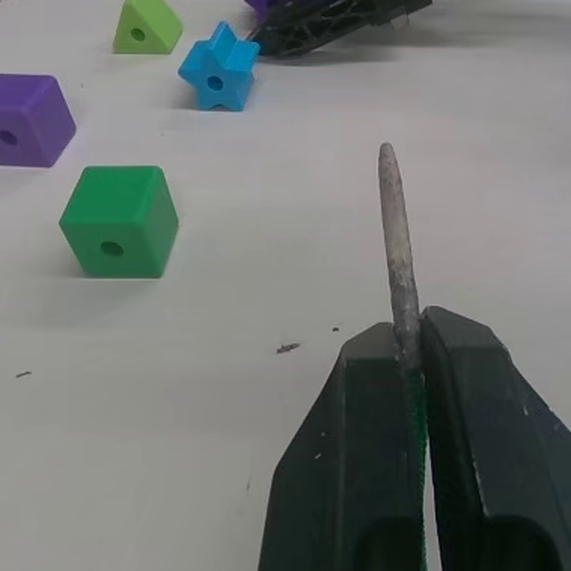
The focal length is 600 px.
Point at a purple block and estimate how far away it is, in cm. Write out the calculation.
Position in the image: (20, 121)
Endpoints: (18, 76), (18, 164)
Span in the image = 164 − 76 = 88 px
Real span ≈ 3.8 cm
Distance = focal length × real span / span in the image = 600 × 3.8 / 88 = 25.9 cm
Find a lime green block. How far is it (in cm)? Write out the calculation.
Position in the image: (118, 222)
Endpoints: (61, 222), (177, 222)
Span in the image = 177 − 61 = 116 px
Real span ≈ 4.1 cm
Distance = focal length × real span / span in the image = 600 × 4.1 / 116 = 21.2 cm
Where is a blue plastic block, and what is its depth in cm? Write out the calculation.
Position in the image: (217, 65)
Endpoints: (198, 108), (242, 41)
Span in the image = √((242 − 198)² + (108 − 41)²) = 80 px
Real span ≈ 3.8 cm
Distance = focal length × real span / span in the image = 600 × 3.8 / 80 = 28.5 cm
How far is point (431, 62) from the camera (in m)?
0.313
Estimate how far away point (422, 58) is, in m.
0.316
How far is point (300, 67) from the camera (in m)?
0.312
